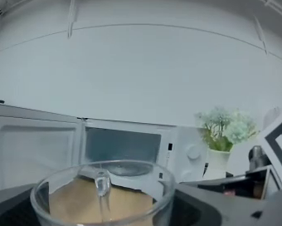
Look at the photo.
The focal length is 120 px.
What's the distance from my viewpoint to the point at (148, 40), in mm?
1302 mm

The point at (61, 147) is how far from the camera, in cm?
32.4 cm

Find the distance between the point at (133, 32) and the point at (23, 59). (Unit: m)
1.530 m

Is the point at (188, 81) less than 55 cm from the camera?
No

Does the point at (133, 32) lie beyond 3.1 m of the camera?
No

